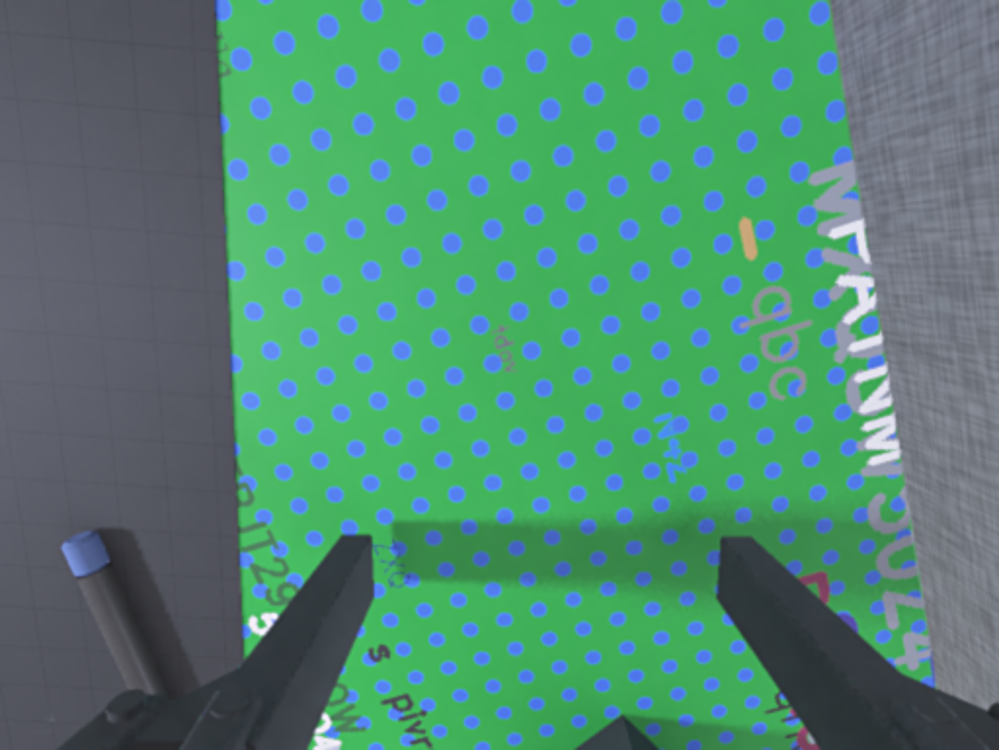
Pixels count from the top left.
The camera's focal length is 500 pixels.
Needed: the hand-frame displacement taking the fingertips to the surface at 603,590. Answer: 18 mm right, 13 mm down and 11 mm forward in the gripper frame.
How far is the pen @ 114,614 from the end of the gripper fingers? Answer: Around 117 mm to the pen @ 114,614.
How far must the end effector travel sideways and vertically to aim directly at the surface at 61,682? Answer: You'd go 141 mm left and 43 mm down.
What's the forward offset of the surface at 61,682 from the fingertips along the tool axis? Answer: 9 mm or so.
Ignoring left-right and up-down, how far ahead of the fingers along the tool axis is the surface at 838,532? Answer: Still 12 mm.
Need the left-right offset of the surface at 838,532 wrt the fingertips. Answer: 82 mm right, more or less.
